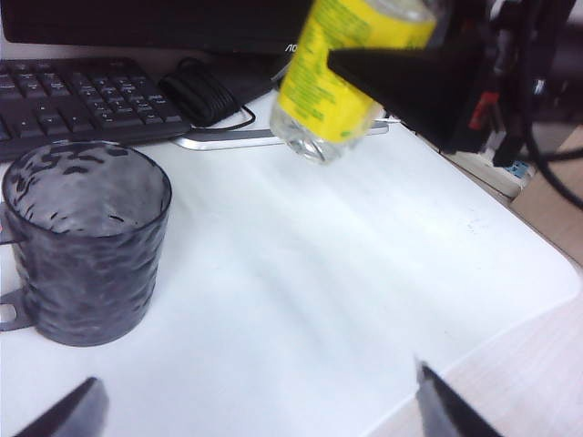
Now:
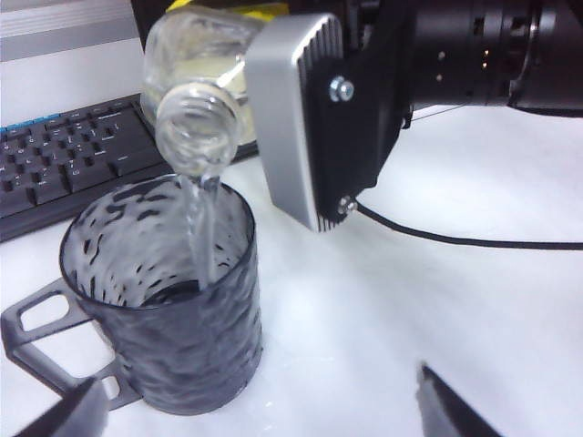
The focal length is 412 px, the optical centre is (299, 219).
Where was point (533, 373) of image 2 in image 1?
[321, 364]
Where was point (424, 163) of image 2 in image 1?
[271, 184]
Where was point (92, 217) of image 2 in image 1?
moved
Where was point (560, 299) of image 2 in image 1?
[353, 307]
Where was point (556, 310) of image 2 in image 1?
[348, 316]
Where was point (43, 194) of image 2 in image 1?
out of view
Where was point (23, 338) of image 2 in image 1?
out of view
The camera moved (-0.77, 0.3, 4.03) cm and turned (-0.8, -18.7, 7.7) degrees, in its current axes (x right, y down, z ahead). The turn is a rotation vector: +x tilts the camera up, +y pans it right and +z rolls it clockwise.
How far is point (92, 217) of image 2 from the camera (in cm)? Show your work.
Same point in image 1: it moved, so can't triangulate
Estimated depth ≈ 18.2 cm
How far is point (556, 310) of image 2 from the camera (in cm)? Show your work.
Same point in image 1: (348, 316)
Lens distortion: small
Corrected for the turn = (348, 316) rotated by (0.8, 18.7, -7.7) degrees = (509, 302)
Disparity in x = 509 - 556 = -47 px
Pixels from centre = 509 - 299 = 210 px
Depth = (focal length · move right - pixels from centre · move ahead) / disparity = (412 · (-0.77) - 210 · 4.03) / (-47) = (-317.24 - 846.3) / (-47) = -1163.54 / (-47) = 24.8 cm
